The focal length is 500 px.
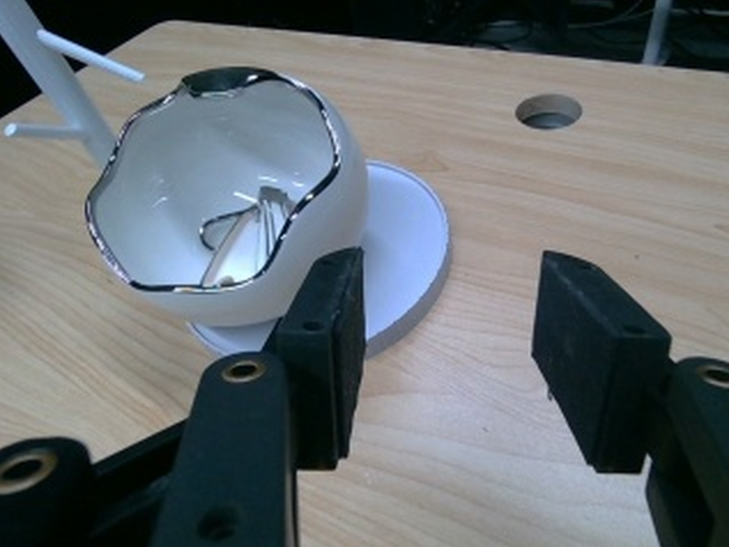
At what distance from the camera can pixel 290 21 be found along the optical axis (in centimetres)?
146.8

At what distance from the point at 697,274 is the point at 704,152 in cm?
10.9

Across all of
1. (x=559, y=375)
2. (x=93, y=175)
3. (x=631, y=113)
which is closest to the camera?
(x=559, y=375)

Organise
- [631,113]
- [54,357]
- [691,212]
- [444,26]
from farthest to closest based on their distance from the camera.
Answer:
[444,26] → [631,113] → [54,357] → [691,212]

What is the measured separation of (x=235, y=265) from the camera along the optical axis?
0.949 ft

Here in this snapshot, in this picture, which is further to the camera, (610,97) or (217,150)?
(610,97)

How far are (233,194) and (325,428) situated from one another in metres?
0.257

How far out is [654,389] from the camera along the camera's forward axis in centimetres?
7.1

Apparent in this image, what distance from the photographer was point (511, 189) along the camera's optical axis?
12.82 inches

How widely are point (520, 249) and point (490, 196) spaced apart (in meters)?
0.052

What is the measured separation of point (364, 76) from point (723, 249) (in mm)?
333

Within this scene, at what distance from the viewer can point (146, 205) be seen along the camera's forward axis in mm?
289

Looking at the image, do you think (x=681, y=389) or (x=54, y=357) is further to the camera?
(x=54, y=357)

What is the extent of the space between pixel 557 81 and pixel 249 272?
0.294m

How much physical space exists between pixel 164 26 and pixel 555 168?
1.819 ft

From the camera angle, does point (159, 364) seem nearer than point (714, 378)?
No

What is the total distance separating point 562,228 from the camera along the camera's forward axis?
29.4 cm

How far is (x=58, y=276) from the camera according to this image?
367 millimetres

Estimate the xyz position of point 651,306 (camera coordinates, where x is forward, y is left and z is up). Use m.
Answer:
(0.246, -0.149, -0.017)

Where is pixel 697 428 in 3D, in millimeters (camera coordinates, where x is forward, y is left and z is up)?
(58, -41, -19)

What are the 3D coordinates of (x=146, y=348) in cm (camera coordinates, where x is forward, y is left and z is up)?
(30.5, 12.7, -4.4)

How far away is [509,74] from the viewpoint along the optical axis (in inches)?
16.47

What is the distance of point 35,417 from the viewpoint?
0.952 feet
